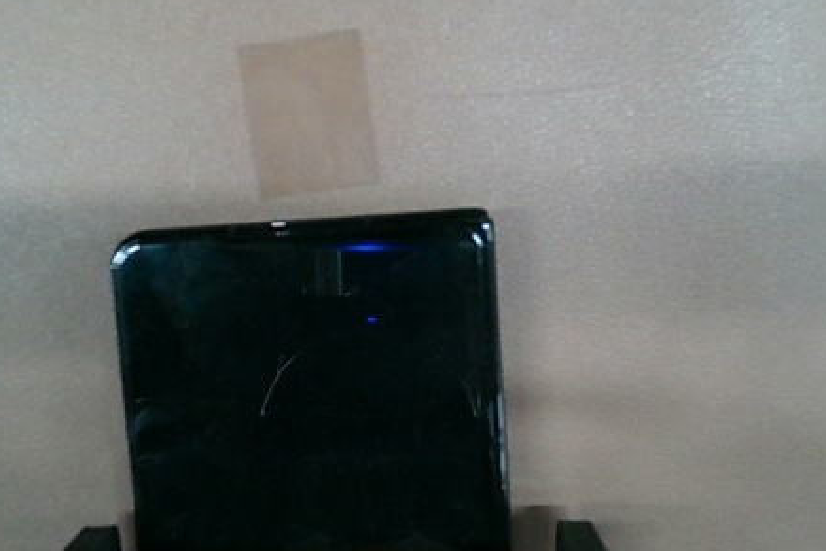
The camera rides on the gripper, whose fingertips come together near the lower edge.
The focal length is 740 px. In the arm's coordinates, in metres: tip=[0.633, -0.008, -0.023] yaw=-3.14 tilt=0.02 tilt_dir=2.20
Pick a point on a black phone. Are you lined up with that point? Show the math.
Black phone: at (313, 360)
Where the gripper would land: (342, 537)
Offset right in the image ≈ -0.003 m
Offset up in the image ≈ 0.047 m
Image right, in the arm's axes = (cos(yaw), sin(yaw)) = (cos(-3.14), sin(-3.14)) = (-1.000, -0.002)
Image up, in the arm's axes = (-sin(yaw), cos(yaw)) = (0.002, -1.000)
Move = offset right * image right + offset up * image up = -0.003 * (-1.000, -0.002) + 0.047 * (0.002, -1.000) = (0.003, -0.047) m
Goal = tip + move = (0.633, -0.008) + (0.003, -0.047) = (0.636, -0.055) m
Length of the move = sqrt(0.003^2 + (-0.047)^2) = 0.047 m
Lined up (within 0.02 m)? 0.047 >= 0.02, so no
